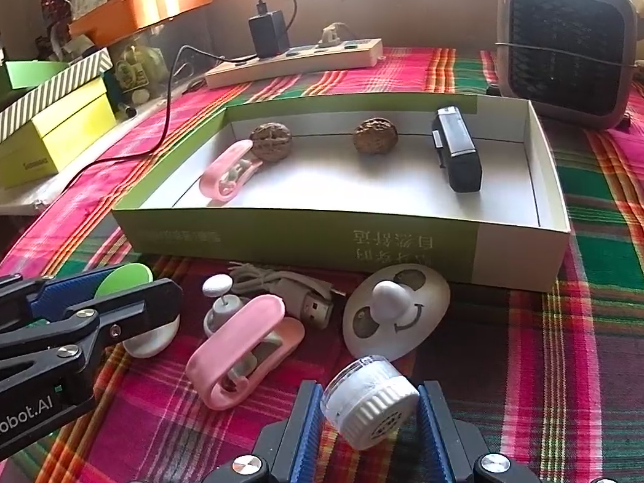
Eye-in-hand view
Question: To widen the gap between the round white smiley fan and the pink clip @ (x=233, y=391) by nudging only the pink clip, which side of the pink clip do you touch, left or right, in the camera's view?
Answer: right

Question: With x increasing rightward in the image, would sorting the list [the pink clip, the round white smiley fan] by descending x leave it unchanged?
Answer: no

